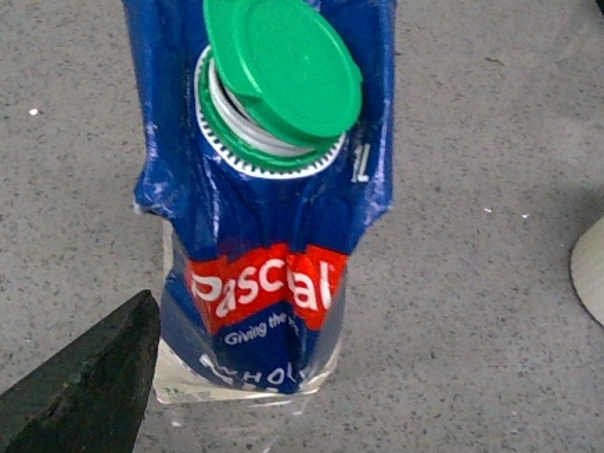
The spot at pixel (81, 288) is how far from the camera? Answer: 27.5 centimeters
I want to know how far the spot at pixel (462, 287) is from the camera. Answer: 30.6 centimeters
Now determine: the spot at pixel (430, 279) or the spot at pixel (366, 416), which is farther from the camera? Answer: the spot at pixel (430, 279)
depth check: the spot at pixel (571, 304) beyond the spot at pixel (588, 39)? (Y/N) Answer: N
I want to know how far the spot at pixel (261, 87) is from the camera. Answer: 8.9 centimeters
